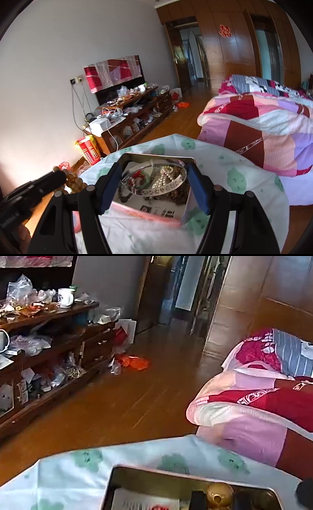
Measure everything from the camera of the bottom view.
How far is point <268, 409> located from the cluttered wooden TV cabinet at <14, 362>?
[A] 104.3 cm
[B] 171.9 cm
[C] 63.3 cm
[A]
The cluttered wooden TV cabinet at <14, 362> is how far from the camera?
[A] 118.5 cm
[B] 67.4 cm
[A]
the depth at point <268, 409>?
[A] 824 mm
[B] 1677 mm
[A]
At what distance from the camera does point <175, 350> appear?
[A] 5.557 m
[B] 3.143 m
[B]
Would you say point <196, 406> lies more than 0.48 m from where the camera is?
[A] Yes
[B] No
[A]
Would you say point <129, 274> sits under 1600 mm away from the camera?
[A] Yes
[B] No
[B]
